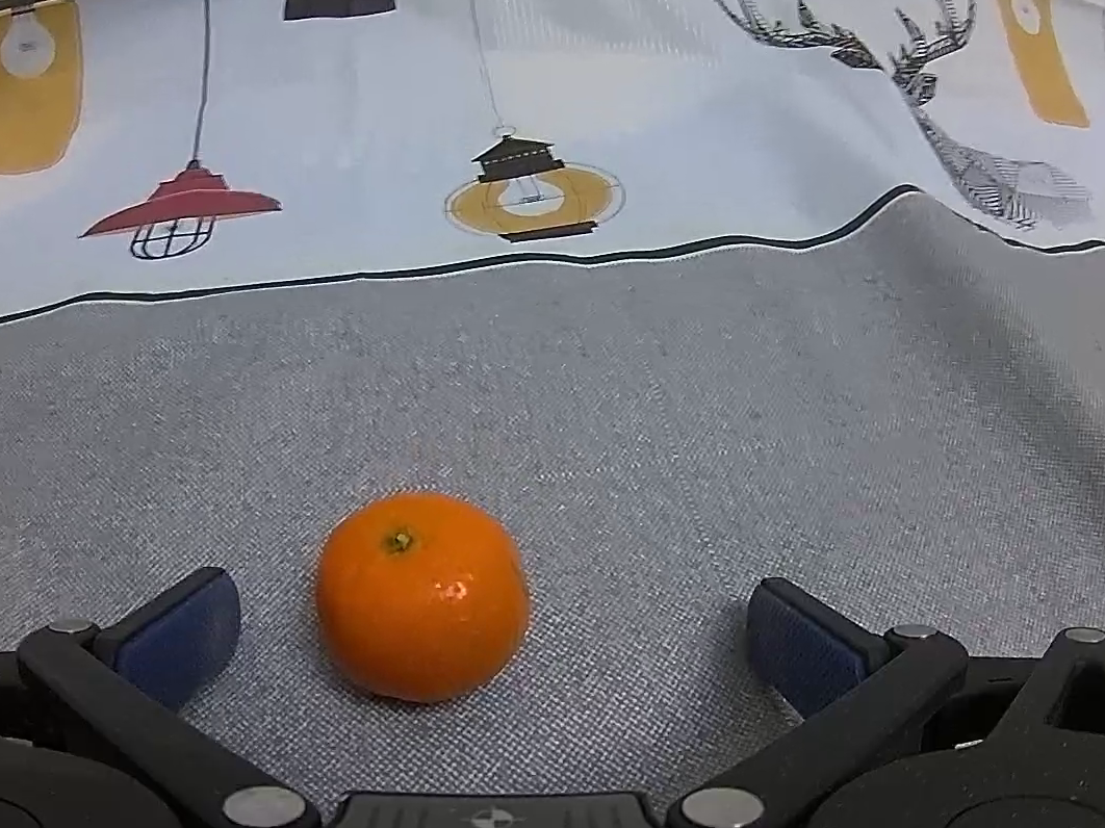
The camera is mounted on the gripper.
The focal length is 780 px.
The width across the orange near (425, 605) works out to thirty-six millimetres.
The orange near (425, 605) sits one hundred twenty-three millimetres from the camera.
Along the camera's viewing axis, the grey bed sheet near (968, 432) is one hundred seventy-nine millimetres out.
